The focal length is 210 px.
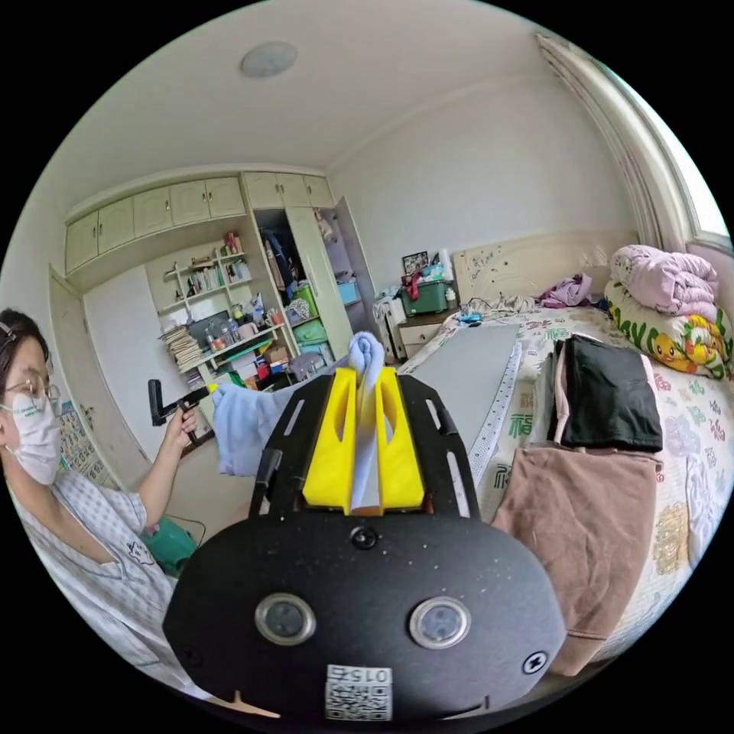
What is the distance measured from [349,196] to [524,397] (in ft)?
10.876

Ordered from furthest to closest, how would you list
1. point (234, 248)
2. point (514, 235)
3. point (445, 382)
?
point (234, 248), point (514, 235), point (445, 382)

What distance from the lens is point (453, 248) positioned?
206.9cm

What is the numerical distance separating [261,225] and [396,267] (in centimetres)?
190.8

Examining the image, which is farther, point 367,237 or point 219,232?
point 367,237

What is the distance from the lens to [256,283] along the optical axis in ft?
7.811

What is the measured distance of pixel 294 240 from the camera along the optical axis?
2.308 metres

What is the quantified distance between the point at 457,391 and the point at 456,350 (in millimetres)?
489

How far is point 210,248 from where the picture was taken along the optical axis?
2.110 m

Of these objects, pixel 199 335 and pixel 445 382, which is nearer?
pixel 445 382

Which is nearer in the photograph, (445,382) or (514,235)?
(445,382)

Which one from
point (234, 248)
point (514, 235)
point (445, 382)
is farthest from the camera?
point (234, 248)

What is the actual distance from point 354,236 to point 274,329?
1.678 meters

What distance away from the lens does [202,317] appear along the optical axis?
211.4 cm

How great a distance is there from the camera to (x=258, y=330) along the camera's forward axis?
2272 mm

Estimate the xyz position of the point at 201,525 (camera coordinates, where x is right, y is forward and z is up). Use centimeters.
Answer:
(-119.0, 103.7, -111.5)

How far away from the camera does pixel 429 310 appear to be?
225.5cm

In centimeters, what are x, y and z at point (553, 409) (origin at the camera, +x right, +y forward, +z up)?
(50.8, 44.7, -10.4)

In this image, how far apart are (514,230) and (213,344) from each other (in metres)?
3.323

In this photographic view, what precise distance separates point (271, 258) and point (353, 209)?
4.637 feet

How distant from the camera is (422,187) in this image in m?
1.917

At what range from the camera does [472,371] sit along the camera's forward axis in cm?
93.1

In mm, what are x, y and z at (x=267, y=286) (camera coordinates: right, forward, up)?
(-1162, 2260, 987)
